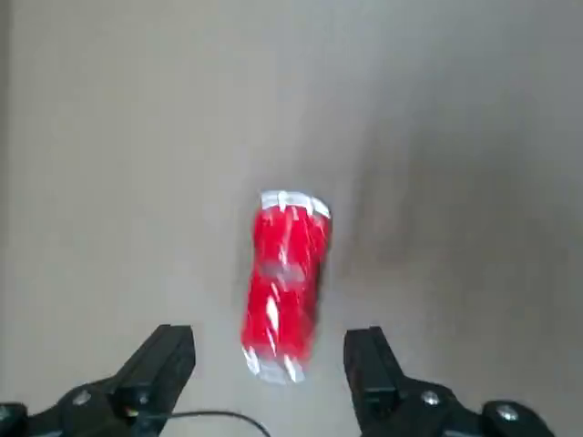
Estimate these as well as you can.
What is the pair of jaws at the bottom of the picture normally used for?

They are used for grasping and holding objects.

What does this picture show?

A small, blurry red object with pale ends lies on a plain grey surface, with two black gripper fingers near the bottom edge.

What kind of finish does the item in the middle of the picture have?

Shiny, with bright glare streaks

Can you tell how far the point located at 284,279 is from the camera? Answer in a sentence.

The camera depth at the point located at 284,279 is 7.9 in.

